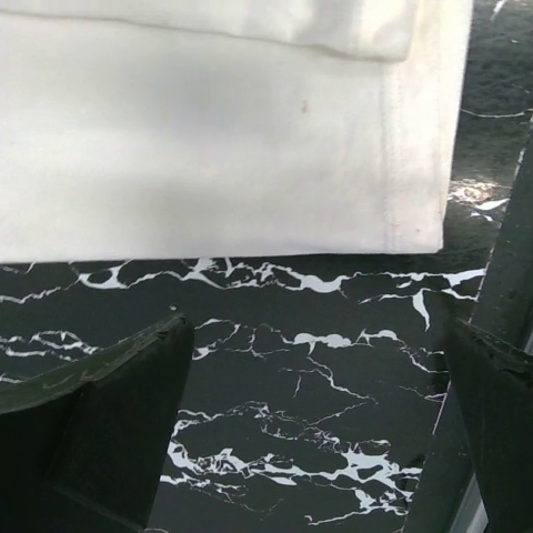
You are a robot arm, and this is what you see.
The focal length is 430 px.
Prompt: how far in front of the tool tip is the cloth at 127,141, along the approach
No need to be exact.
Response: Around 7 cm forward.

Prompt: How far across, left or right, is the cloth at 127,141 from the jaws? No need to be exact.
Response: 8 cm to the left.

